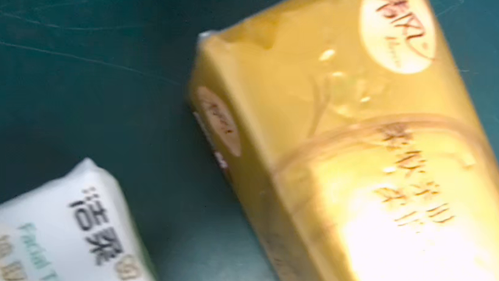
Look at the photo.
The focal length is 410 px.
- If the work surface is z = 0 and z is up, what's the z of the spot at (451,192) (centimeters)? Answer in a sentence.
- The spot at (451,192) is 6.9 cm above the work surface.
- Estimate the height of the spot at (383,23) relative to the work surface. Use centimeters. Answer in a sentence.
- Measured up from the work surface, the spot at (383,23) is at 6.8 cm.
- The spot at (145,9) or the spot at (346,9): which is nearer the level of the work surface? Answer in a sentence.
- Of the spot at (145,9) and the spot at (346,9), the spot at (145,9) is lower.
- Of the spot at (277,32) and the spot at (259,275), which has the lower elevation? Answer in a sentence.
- The one that's lower is the spot at (259,275).
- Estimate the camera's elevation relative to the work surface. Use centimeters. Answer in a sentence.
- The camera is 19.2 cm above the work surface.
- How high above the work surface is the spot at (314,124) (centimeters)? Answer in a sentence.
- The spot at (314,124) is 6.7 cm above the work surface.
